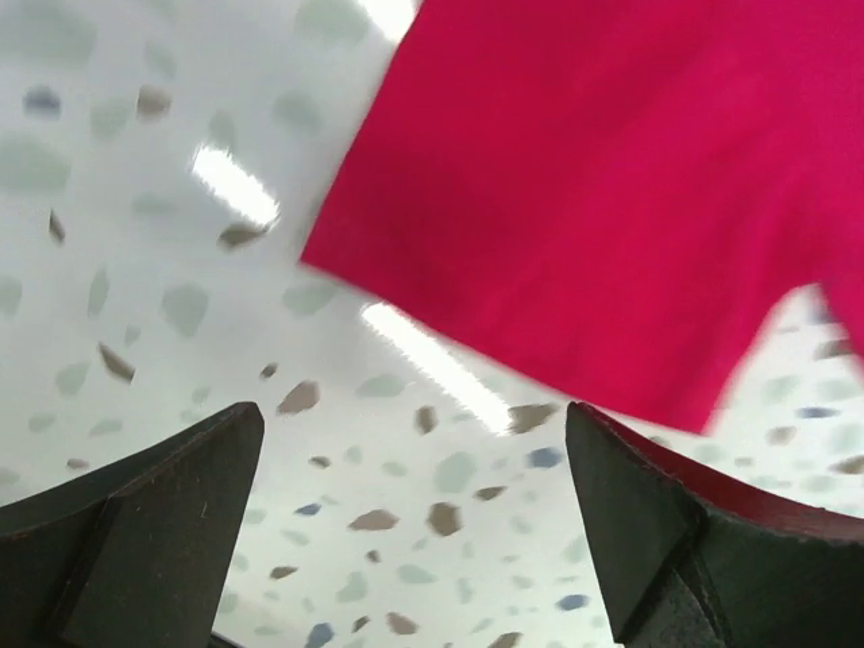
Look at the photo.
lateral offset of the red cloth @ column 589, row 188 from the gripper fingers?
Right 6.6 centimetres.
Looking down the gripper's axis, how far ahead of the tips is the red cloth @ column 589, row 188?
Approx. 9.5 centimetres.
